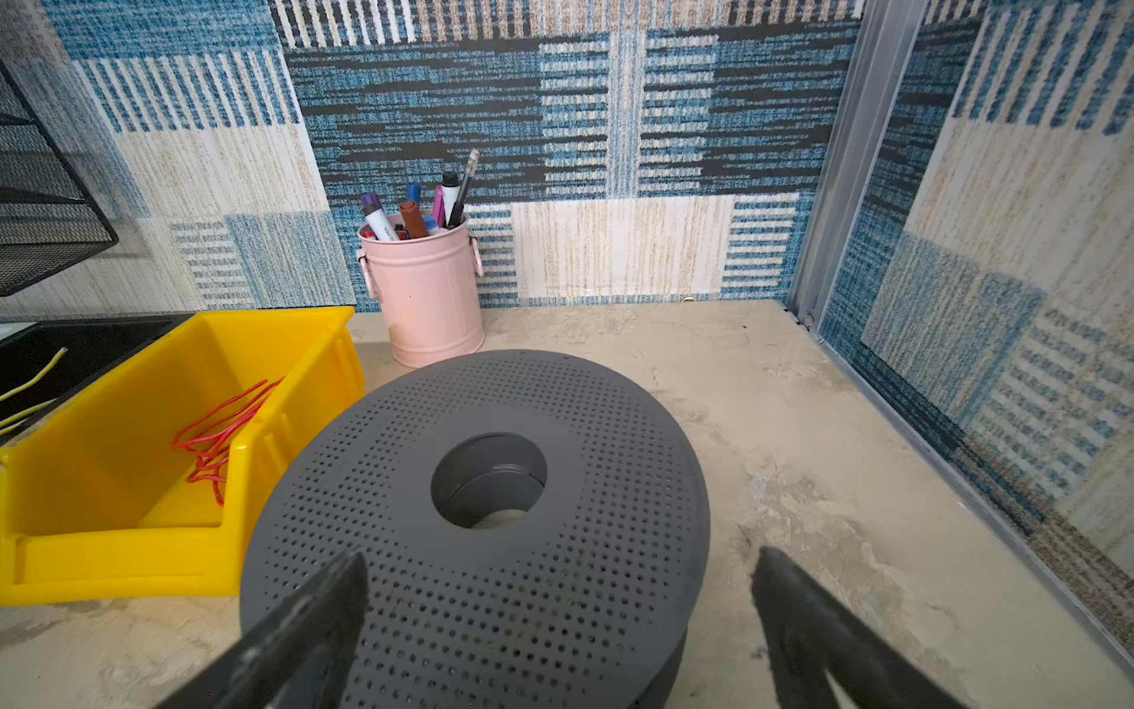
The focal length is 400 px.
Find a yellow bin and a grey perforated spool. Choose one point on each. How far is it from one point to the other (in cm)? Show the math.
Yellow bin: pixel (96, 464), depth ~ 22.2 cm
Grey perforated spool: pixel (537, 611), depth ~ 15.0 cm
Offset in the image plane ~ 25.2 cm
Depth offset = 22.2 - 15.0 = 7.2 cm
Total distance = sqrt(offset in the image plane**2 + depth offset**2) = sqrt(25.2**2 + 7.2**2) = 26.2 cm
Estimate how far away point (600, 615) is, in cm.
14.9
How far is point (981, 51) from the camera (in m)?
0.288
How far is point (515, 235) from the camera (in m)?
0.477
